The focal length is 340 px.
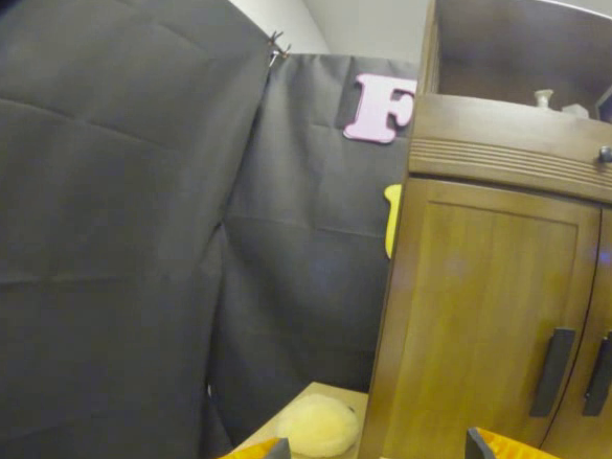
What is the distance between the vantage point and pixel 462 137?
37.5cm

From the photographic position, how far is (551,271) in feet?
1.055

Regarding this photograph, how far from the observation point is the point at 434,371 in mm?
356

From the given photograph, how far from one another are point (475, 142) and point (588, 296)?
26.8 centimetres

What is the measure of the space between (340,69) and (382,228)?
64.6 centimetres

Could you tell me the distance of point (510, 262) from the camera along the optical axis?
0.342m

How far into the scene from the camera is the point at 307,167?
100.2cm

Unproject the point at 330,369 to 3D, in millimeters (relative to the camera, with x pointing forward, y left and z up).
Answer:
(910, -58, -469)

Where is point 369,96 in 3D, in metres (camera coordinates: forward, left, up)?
(0.987, -0.182, 0.490)

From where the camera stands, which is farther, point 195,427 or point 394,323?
point 195,427

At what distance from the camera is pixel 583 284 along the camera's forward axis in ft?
0.994

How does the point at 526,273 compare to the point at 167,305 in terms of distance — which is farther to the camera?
the point at 167,305

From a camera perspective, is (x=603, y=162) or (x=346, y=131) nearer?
(x=603, y=162)

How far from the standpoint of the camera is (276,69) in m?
1.096

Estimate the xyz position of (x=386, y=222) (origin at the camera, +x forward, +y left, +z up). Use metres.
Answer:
(0.921, -0.225, 0.026)

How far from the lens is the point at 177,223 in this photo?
82.6 cm

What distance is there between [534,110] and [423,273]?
0.298 m

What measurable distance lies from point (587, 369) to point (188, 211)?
3.031ft

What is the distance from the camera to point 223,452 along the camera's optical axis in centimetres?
91.0

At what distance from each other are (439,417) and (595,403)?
0.223 meters

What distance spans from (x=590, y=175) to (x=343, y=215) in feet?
2.272
